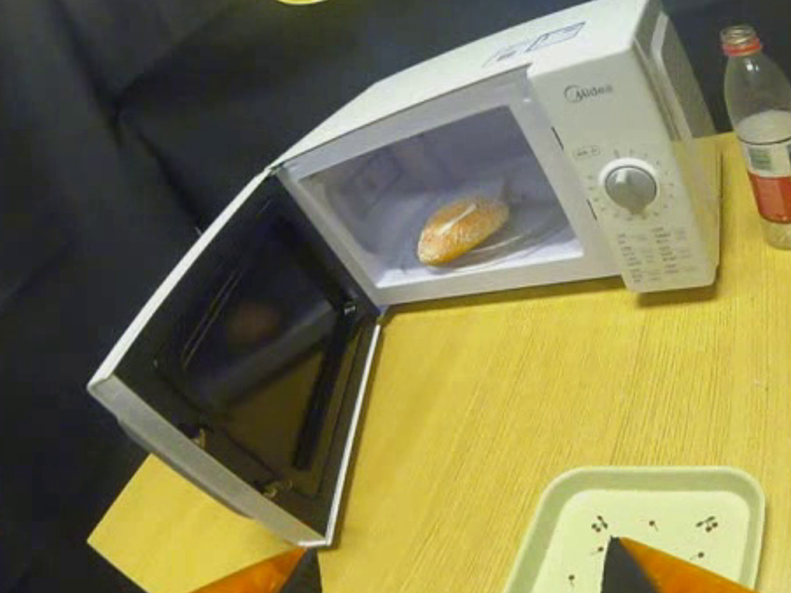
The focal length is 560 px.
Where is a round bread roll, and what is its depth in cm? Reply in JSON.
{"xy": [462, 228], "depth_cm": 56.6}
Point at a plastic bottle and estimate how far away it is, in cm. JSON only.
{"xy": [770, 140], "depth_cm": 36.4}
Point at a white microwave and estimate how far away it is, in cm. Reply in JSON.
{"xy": [636, 128], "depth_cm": 35.2}
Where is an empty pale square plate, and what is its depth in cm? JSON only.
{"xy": [576, 557], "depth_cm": 30.6}
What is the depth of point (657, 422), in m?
0.361
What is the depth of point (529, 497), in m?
0.362
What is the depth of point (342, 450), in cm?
45.8
